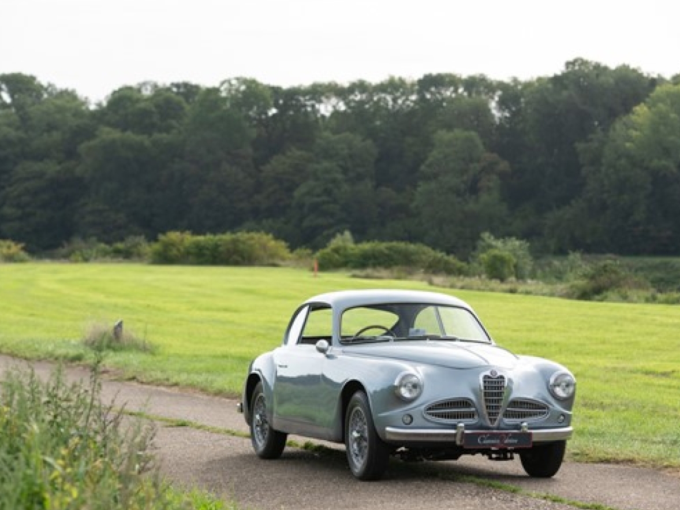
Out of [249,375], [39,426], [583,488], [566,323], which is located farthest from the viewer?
[566,323]

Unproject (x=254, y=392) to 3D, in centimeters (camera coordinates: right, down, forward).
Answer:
(-90, 144, 1581)

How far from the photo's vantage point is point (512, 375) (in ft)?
42.8

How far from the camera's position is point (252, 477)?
13.6 metres

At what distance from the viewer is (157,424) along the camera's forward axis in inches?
721

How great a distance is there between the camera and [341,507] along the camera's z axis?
11572 mm

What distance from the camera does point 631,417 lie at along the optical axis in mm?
19604

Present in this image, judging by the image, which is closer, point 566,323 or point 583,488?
point 583,488

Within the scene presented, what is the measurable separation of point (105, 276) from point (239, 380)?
4694cm

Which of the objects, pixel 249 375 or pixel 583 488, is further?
pixel 249 375

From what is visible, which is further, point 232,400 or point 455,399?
point 232,400

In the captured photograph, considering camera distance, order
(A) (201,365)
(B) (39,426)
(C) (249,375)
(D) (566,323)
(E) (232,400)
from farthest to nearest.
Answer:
1. (D) (566,323)
2. (A) (201,365)
3. (E) (232,400)
4. (C) (249,375)
5. (B) (39,426)

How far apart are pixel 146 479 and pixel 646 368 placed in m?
21.1

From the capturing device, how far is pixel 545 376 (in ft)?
43.5

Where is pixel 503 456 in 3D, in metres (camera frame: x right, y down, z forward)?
(1.45, 1.79, 13.37)

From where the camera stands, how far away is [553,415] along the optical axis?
1317 cm

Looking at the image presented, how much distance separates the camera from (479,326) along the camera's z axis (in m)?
14.9

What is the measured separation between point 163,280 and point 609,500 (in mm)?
56025

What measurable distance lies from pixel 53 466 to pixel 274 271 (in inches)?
2724

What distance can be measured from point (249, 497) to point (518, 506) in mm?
2213

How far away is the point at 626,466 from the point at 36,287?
50.3m

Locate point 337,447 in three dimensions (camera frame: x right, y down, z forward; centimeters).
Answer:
(-2, 207, 1620)

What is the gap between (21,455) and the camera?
22.7ft
